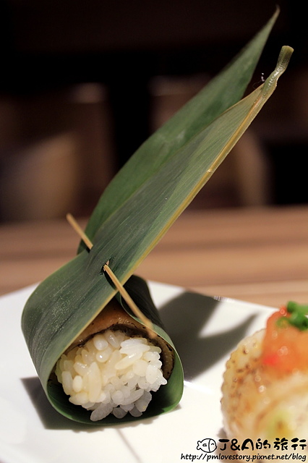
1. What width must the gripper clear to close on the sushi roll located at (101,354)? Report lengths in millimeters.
roughly 47 millimeters
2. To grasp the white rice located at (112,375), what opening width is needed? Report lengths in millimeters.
roughly 31 millimeters
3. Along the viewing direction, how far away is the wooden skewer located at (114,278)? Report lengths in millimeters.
roughly 221 millimeters
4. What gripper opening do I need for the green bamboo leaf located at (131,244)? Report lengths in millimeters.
roughly 51 millimeters
